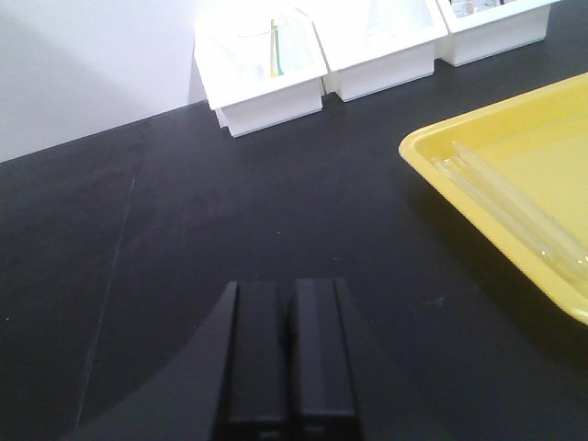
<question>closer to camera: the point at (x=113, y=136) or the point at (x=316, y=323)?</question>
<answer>point at (x=316, y=323)</answer>
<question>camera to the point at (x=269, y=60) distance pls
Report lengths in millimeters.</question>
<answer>685</answer>
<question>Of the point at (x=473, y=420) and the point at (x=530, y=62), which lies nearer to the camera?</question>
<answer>point at (x=473, y=420)</answer>
